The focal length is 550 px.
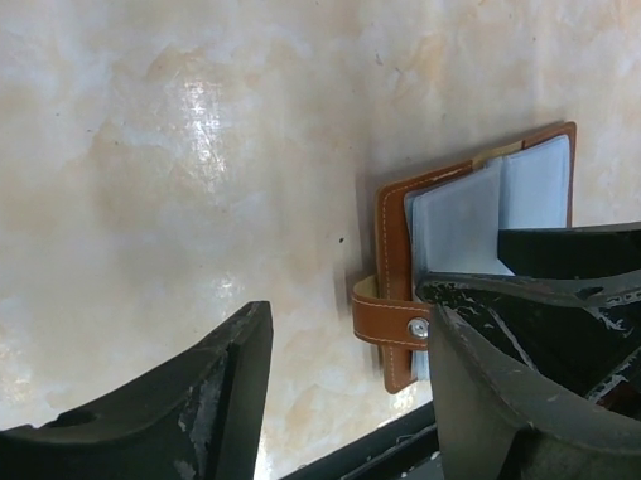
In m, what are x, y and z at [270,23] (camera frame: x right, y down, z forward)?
(-0.018, -0.077, 0.196)

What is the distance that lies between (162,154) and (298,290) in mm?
79

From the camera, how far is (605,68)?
32.0 cm

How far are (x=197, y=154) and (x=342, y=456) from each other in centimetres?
16.5

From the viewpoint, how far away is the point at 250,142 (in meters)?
0.201

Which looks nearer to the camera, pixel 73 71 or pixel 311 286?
pixel 73 71

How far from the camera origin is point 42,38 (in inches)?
6.22

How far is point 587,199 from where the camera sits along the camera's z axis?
1.116ft

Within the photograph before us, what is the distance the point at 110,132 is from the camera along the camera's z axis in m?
0.174

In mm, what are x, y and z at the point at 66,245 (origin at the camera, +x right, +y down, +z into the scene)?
(-79, 2, 173)

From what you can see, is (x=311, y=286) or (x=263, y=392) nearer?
(x=263, y=392)

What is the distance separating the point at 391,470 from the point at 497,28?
0.234 m

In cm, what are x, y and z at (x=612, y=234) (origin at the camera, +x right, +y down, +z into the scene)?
(12.6, -0.2, 22.8)

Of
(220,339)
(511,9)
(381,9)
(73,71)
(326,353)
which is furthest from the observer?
(511,9)

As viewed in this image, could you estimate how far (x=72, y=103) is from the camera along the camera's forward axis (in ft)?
0.544

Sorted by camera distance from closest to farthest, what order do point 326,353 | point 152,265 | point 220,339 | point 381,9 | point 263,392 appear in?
point 220,339
point 263,392
point 152,265
point 381,9
point 326,353

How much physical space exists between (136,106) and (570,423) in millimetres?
156

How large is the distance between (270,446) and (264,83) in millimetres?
151

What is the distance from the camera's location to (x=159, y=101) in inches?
7.08

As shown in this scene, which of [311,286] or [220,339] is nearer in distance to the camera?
[220,339]

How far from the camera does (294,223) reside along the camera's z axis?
0.219m

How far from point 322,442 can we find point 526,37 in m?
0.226

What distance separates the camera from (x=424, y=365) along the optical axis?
25.4cm
